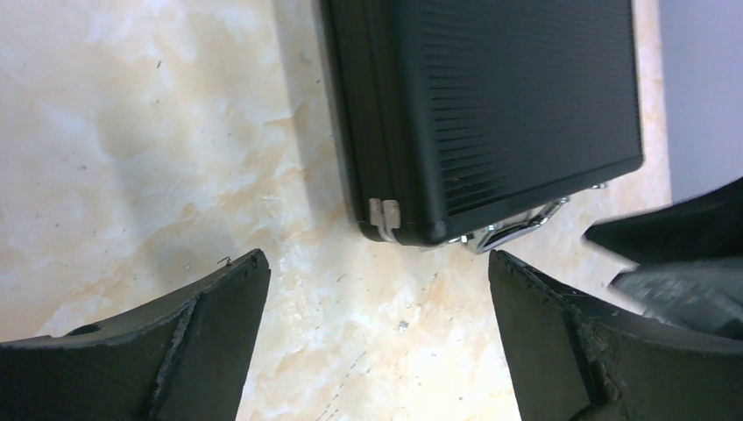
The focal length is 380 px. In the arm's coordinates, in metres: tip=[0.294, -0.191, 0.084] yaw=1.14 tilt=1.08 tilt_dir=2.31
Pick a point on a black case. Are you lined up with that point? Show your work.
Black case: at (486, 85)
Spot straight below the gripper: (300, 254)
Offset right in the picture ≈ 0.078 m
Offset up in the picture ≈ 0.092 m
Picture right, in the arm's axes = (cos(yaw), sin(yaw)) = (cos(1.14), sin(1.14)) = (0.418, 0.909)
Picture up, in the arm's axes = (-sin(yaw), cos(yaw)) = (-0.909, 0.418)
Move = offset right × picture right + offset up × picture up = 0.078 × (0.418, 0.909) + 0.092 × (-0.909, 0.418) = (-0.051, 0.109) m
New position = tip + move = (0.294, -0.191) + (-0.051, 0.109) = (0.243, -0.082) m
Distance to move = √((-0.051)² + 0.109²) = 0.120 m
Lined up (within 0.02 m)? 0.120 ≥ 0.02, so no
